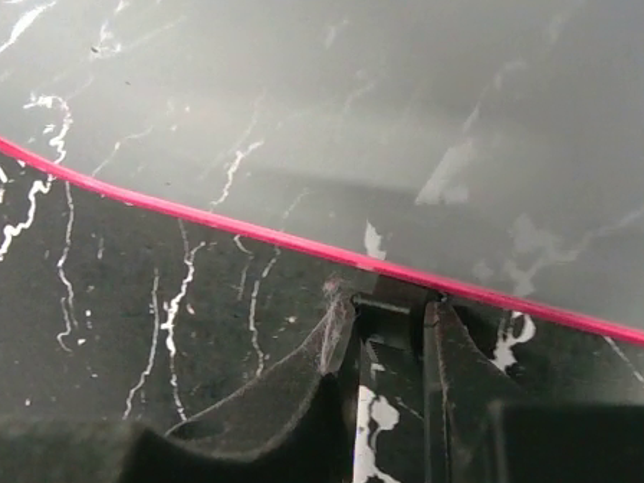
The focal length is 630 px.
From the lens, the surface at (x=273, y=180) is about 7.0 in away.
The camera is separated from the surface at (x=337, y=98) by 6.7 in.
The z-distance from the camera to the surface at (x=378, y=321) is 6.2 in.
